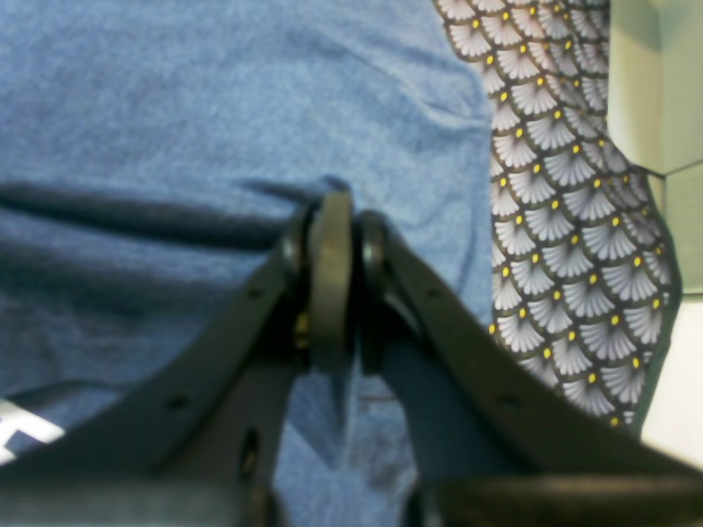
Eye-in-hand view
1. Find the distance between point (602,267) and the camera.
267 millimeters
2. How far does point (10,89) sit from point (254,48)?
127 millimeters
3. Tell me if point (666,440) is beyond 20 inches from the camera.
No
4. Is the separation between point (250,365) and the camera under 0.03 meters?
No
